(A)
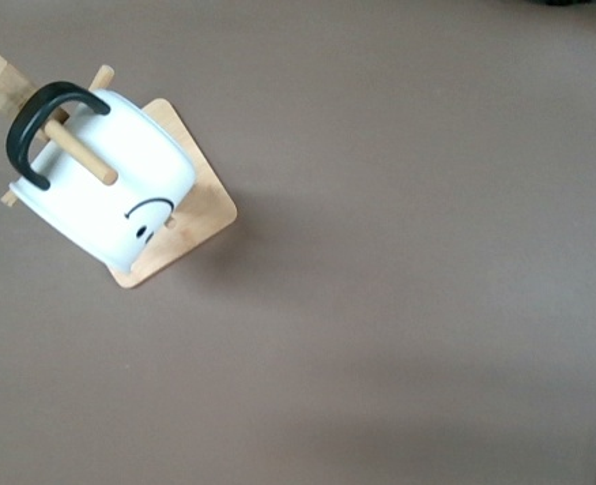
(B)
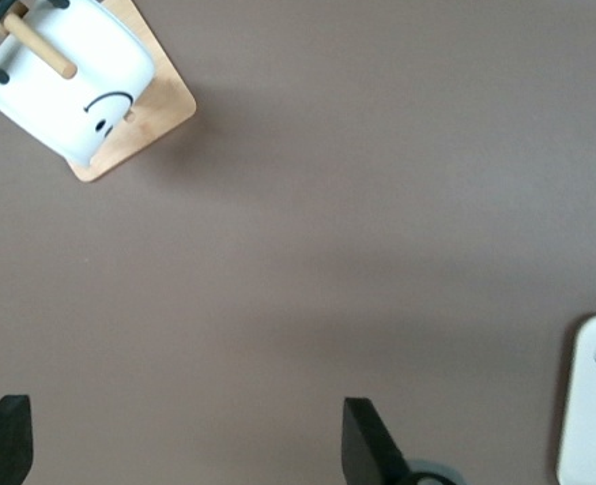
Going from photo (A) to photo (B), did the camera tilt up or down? Down
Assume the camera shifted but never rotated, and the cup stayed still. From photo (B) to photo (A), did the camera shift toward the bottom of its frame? No
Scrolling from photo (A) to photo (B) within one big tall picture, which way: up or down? Down
